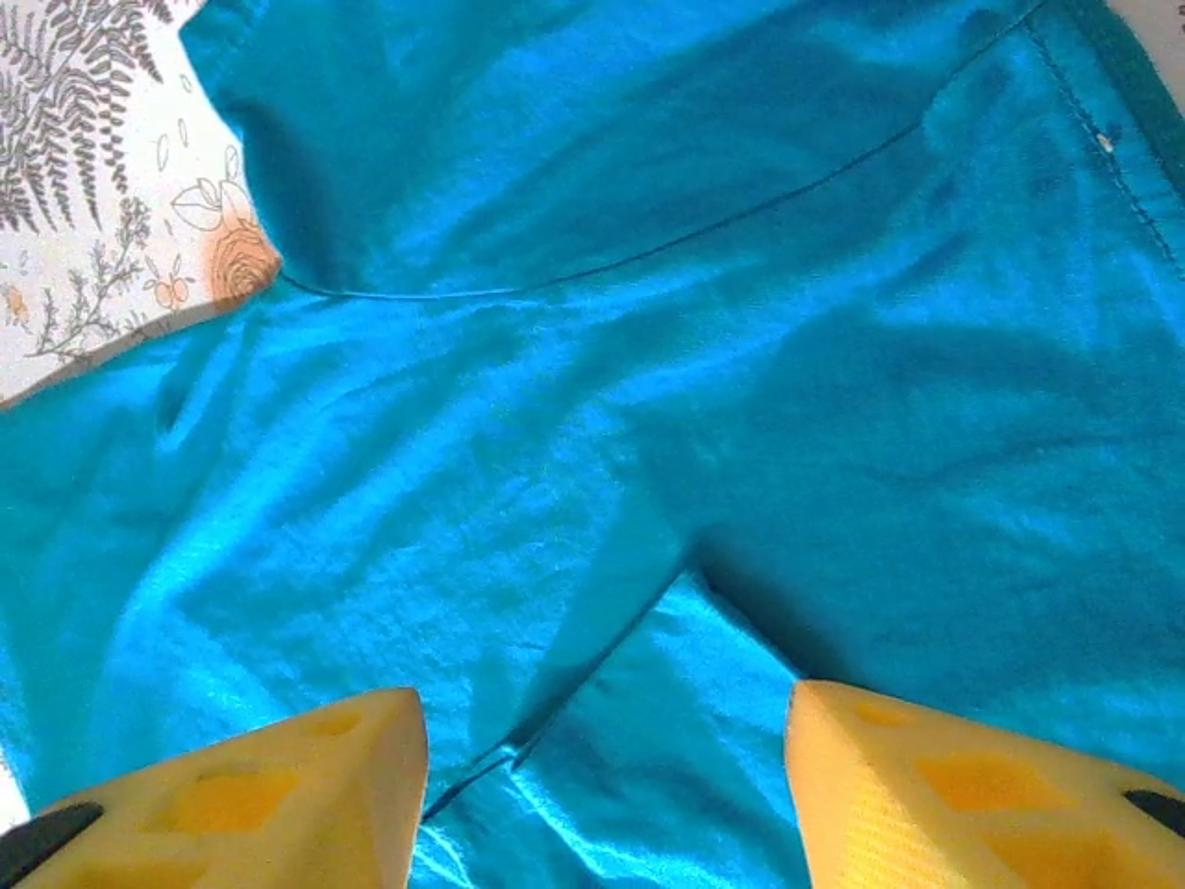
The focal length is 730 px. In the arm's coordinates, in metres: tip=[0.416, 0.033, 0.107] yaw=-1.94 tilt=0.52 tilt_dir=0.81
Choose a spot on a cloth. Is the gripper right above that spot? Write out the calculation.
Cloth: pixel (780, 304)
Where the gripper would land: (779, 512)
Offset right in the image ≈ -0.001 m
Offset up in the image ≈ 0.048 m
Image right, in the arm's axes = (cos(yaw), sin(yaw)) = (cos(-1.94), sin(-1.94)) = (-0.361, -0.933)
Image up, in the arm's axes = (-sin(yaw), cos(yaw)) = (0.933, -0.361)
Move = offset right × image right + offset up × image up = -0.001 × (-0.361, -0.933) + 0.048 × (0.933, -0.361) = (0.045, -0.016) m
New position = tip + move = (0.416, 0.033) + (0.045, -0.016) = (0.461, 0.017) m
Length of the move = √(0.045² + (-0.016)²) = 0.048 m
Lined up (within 0.02 m)? 0.048 ≥ 0.02, so no
